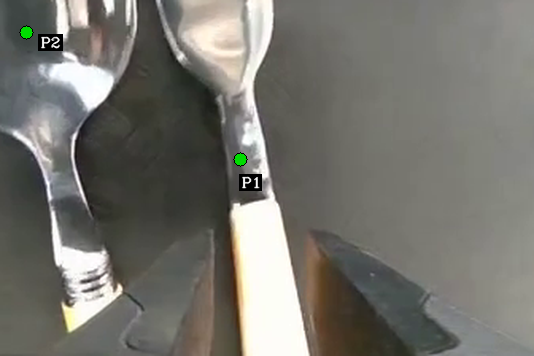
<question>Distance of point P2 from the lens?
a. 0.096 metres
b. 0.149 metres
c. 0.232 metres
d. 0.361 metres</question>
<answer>a</answer>
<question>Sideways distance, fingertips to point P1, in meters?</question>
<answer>left 0.005 metres</answer>
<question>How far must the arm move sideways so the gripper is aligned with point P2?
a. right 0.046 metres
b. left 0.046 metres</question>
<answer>b</answer>
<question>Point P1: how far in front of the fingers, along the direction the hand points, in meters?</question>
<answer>0.013 metres</answer>
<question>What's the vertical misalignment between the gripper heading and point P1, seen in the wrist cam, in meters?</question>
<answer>up 0.016 metres</answer>
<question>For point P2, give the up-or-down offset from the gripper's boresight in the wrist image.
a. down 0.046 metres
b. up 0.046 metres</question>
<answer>b</answer>
